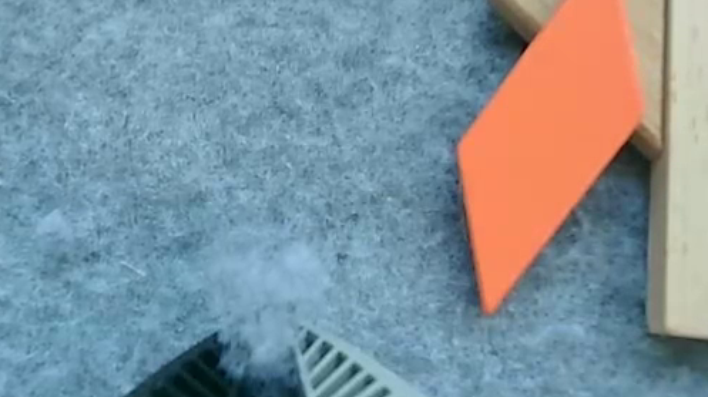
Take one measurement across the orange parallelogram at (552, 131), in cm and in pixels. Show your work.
True size ~ 2.3 cm
Edge pixels: (497, 91), (605, 169)
Size in pixels = sqrt((605 - 497)**2 + (169 - 91)**2) = 133 px
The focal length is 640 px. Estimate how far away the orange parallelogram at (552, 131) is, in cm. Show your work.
Depth = focal length * true size / size in pixels = 640 * 2.3 / 133 = 11.1 cm
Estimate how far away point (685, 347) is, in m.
0.123
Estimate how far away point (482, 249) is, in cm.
11.9
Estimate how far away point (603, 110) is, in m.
0.114
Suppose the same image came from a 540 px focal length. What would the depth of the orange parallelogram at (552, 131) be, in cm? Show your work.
Depth = focal length * true size / size in pixels = 540 * 2.3 / 133 = 9.3 cm
